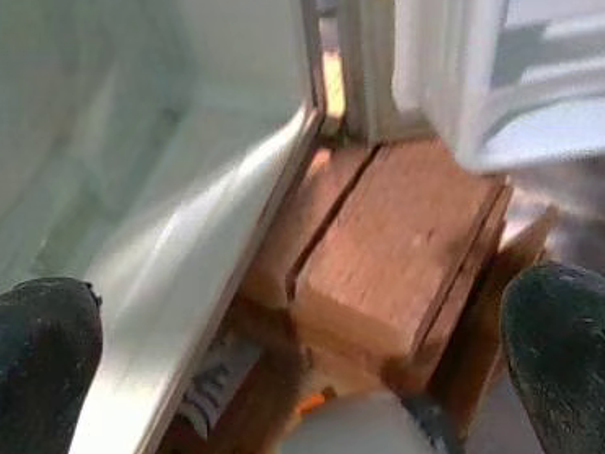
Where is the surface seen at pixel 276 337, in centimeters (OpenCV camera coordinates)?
(-2.4, 9.7, 58.0)

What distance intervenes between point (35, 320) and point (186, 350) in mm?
307

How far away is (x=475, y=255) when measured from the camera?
0.470 metres

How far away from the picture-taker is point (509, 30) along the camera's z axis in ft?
0.993

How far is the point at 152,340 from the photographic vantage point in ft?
1.237

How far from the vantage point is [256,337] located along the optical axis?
605 mm

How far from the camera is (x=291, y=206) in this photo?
47.3 centimetres

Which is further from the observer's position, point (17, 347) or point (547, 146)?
point (547, 146)

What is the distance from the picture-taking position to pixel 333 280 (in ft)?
1.458

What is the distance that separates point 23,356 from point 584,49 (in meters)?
0.305

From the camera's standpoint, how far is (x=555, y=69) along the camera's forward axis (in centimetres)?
31.6

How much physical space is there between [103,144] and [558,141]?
0.262 metres

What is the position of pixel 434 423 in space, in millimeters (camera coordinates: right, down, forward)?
(57, 86, 288)

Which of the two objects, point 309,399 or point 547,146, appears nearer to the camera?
point 547,146

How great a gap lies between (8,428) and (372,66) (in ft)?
1.284

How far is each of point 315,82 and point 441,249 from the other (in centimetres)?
13.8

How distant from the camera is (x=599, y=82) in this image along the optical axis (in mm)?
329

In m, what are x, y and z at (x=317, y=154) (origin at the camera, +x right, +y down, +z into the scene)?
(0.010, -0.052, 0.489)

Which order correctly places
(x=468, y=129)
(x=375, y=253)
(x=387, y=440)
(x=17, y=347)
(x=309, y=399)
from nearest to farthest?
(x=17, y=347) < (x=387, y=440) < (x=468, y=129) < (x=375, y=253) < (x=309, y=399)

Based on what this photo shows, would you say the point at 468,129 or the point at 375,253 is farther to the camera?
the point at 375,253

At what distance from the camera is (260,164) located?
0.434 metres

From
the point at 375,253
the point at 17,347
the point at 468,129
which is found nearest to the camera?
the point at 17,347

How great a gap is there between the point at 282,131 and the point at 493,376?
0.276m
